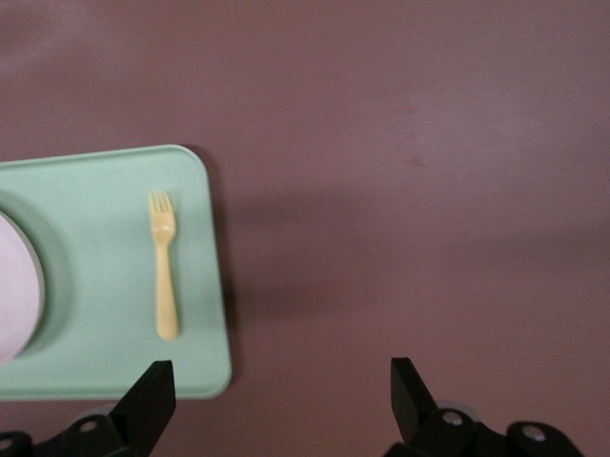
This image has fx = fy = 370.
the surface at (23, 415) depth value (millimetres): 444
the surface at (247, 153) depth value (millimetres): 361
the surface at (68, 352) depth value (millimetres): 420
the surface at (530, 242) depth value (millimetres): 342
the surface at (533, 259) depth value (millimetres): 344
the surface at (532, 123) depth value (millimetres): 325
